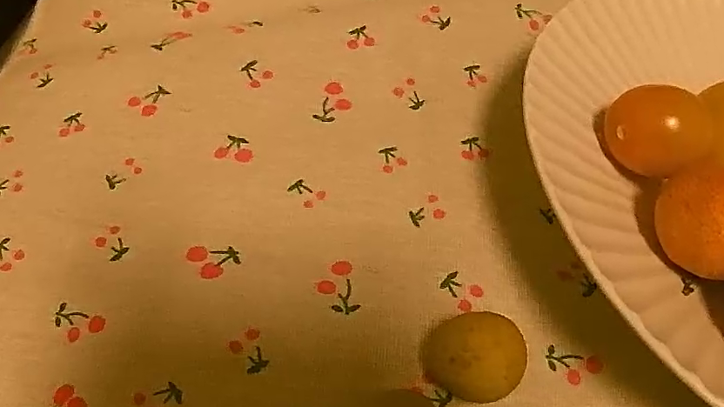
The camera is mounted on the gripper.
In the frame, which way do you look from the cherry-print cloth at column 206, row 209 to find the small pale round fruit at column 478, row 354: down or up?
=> down
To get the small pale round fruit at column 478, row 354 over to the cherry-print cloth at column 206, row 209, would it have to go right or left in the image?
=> left
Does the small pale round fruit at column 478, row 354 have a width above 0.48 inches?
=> yes
